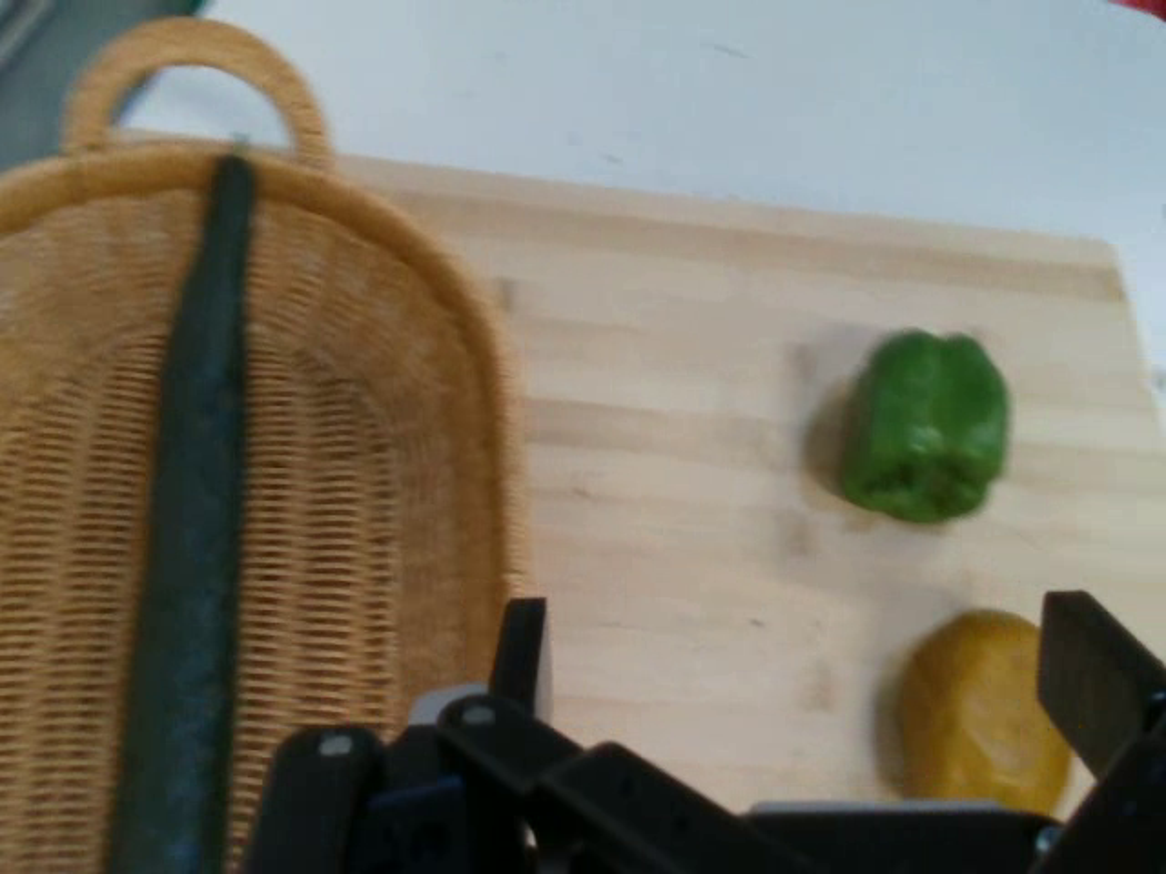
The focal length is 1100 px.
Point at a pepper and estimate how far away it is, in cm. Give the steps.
Position in the image: (926, 423)
Edge pixels: (912, 520), (944, 336)
Size in pixels = √((944 − 912)² + (520 − 336)²) = 187 px
Real size ≈ 8.7 cm
Depth = focal length × real size ÷ size in pixels = 1100 × 8.7 ÷ 187 = 51.2 cm
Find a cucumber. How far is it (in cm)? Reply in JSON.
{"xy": [192, 528], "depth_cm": 40.5}
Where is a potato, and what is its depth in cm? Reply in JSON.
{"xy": [977, 712], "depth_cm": 42.8}
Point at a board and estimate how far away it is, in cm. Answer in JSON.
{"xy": [691, 528], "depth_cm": 50.7}
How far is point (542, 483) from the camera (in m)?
0.508
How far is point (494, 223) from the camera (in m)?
0.578
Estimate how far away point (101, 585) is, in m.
0.436
